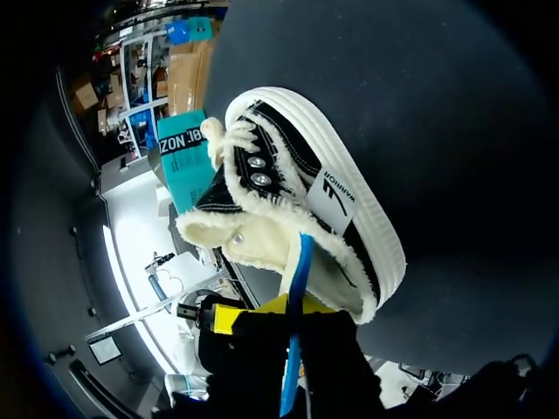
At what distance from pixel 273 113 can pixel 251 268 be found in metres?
0.485

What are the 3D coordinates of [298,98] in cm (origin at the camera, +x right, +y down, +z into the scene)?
(0.6, -11.1, 13.7)

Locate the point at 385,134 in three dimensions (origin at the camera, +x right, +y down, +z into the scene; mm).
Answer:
(67, -62, 107)

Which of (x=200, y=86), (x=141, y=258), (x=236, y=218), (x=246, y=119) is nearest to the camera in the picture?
(x=236, y=218)

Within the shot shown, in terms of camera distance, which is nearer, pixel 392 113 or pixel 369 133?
pixel 392 113

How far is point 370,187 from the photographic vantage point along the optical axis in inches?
5.34

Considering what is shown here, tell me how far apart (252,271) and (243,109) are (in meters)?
0.491

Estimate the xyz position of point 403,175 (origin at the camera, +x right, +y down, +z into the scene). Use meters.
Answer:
(0.079, -0.034, 0.109)

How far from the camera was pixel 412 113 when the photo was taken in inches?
3.27

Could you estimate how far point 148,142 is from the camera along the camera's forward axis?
2.051 meters

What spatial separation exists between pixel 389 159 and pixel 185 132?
473 millimetres

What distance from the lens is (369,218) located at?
0.121m

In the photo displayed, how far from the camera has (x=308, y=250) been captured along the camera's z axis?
0.334 ft

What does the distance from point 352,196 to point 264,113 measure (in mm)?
100

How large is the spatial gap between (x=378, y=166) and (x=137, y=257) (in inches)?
132.51

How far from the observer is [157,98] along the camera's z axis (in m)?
1.407

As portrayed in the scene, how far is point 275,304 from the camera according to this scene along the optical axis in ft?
0.282

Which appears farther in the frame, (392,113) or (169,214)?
(169,214)

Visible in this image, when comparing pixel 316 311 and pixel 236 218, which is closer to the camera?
pixel 316 311

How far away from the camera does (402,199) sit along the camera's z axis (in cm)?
11.7

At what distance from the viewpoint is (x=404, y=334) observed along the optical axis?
0.482ft

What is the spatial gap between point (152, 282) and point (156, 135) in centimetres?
220.2

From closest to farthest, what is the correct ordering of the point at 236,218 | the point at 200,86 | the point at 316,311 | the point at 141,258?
the point at 316,311, the point at 236,218, the point at 200,86, the point at 141,258
